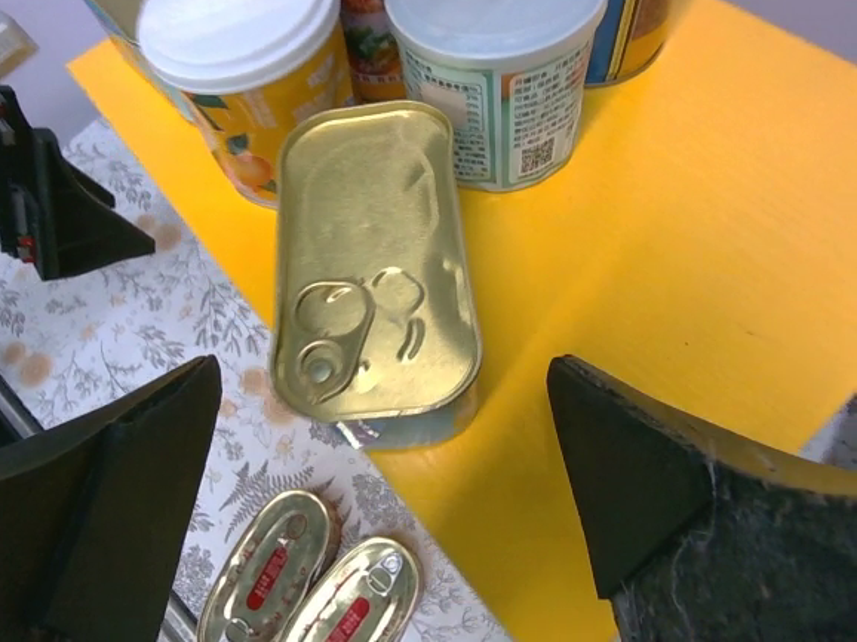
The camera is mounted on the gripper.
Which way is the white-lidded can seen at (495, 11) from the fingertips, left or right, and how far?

Right 32 mm.

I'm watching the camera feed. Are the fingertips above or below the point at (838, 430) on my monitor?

Above.

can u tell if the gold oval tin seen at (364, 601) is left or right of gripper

Left.

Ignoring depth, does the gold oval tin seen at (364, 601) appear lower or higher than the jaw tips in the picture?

Lower.

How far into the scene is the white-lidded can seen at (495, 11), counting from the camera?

168 mm.

